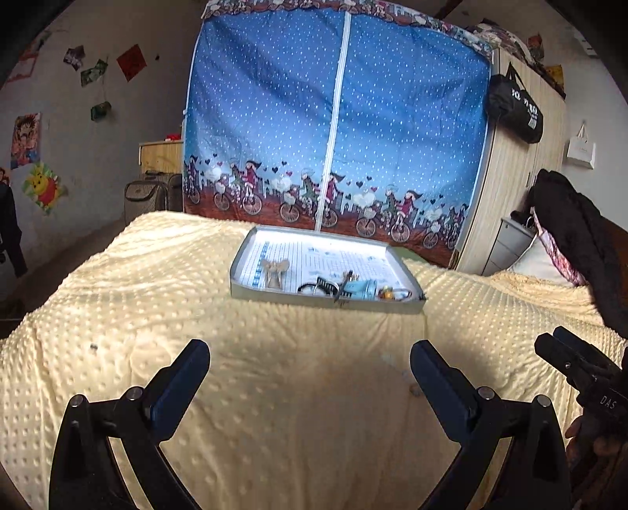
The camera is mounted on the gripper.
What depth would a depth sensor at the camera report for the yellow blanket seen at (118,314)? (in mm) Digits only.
245
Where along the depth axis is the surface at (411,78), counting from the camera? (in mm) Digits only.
745
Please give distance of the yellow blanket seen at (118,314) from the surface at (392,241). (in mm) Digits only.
1133
